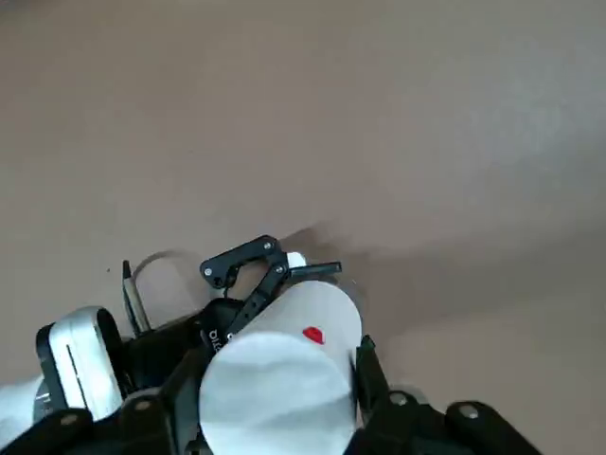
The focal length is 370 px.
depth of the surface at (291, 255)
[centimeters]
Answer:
26.5 centimeters
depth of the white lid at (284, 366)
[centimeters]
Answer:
12.4 centimeters
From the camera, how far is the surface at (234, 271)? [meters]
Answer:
0.272 meters
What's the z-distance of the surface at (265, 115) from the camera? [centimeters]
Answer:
32.0 centimeters
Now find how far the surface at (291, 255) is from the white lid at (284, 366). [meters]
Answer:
0.144 meters
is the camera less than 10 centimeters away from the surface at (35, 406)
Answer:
no
